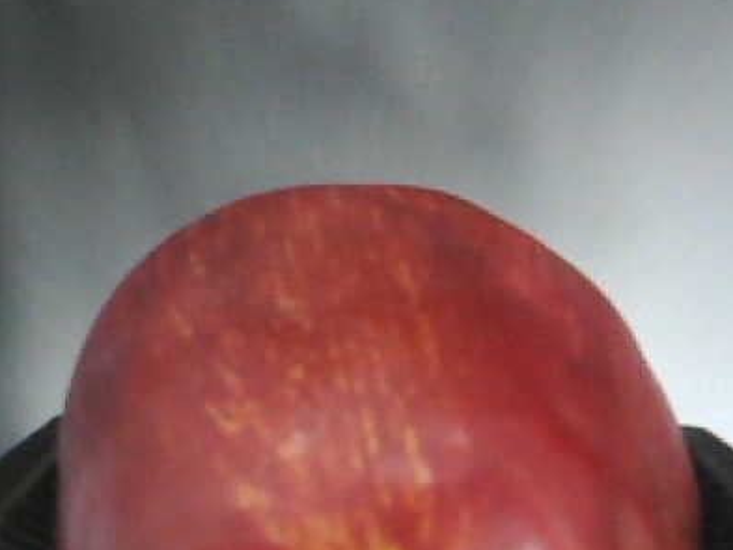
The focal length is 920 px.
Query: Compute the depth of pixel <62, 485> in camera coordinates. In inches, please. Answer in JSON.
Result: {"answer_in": 3.7}
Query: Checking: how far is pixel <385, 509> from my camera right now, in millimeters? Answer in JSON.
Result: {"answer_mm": 77}
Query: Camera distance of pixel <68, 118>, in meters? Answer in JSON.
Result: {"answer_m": 0.229}
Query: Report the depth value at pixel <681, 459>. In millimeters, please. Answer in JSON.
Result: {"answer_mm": 101}
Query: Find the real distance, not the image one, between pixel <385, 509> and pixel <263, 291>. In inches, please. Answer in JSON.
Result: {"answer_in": 1.0}
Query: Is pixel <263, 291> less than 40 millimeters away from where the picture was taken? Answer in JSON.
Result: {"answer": false}
